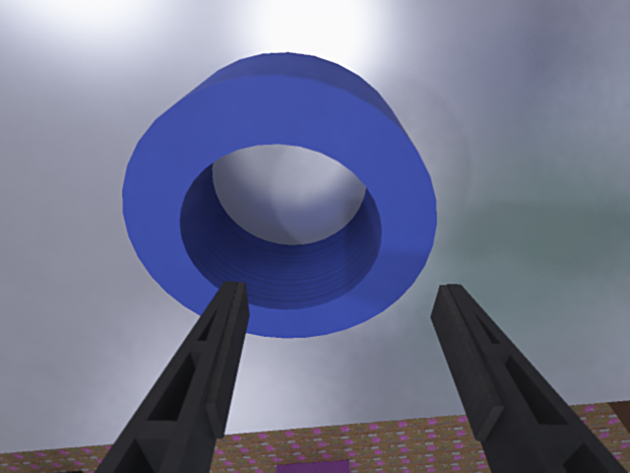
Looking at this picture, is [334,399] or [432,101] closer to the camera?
[432,101]

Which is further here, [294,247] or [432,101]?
[294,247]

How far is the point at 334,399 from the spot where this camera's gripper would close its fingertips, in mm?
206

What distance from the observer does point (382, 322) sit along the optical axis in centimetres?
22.9

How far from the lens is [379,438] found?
219.2cm

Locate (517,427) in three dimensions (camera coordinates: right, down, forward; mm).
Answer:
(42, 40, 72)

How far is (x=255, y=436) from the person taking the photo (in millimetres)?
2188

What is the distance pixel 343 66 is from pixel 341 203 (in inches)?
2.52

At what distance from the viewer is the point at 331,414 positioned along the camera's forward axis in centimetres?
29.9

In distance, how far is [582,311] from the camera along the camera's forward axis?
8.70 inches

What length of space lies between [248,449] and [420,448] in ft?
3.79

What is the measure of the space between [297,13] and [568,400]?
1.134 ft

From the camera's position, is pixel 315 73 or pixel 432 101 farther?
pixel 432 101

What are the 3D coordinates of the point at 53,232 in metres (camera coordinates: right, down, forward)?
(-0.143, -0.002, 0.187)

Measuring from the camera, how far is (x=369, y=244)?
0.15 metres

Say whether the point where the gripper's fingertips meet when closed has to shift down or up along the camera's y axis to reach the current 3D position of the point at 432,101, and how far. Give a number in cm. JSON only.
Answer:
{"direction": "up", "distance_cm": 7.9}

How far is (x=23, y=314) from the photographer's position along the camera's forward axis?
8.92 inches

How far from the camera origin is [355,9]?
0.13 metres

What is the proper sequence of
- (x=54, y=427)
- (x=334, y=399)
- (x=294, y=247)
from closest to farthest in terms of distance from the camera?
(x=294, y=247), (x=334, y=399), (x=54, y=427)

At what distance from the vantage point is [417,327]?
231mm

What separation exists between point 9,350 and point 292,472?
2642mm

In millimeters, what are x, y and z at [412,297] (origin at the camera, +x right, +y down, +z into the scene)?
(62, 38, 214)

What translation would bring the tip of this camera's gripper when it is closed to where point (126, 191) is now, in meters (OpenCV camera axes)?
(-0.074, -0.037, 0.004)

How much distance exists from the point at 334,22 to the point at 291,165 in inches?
2.39

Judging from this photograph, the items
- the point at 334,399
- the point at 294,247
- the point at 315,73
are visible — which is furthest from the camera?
the point at 334,399

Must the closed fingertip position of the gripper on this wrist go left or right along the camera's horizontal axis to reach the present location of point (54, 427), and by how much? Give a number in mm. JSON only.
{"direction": "left", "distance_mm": 250}

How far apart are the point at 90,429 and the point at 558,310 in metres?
0.40
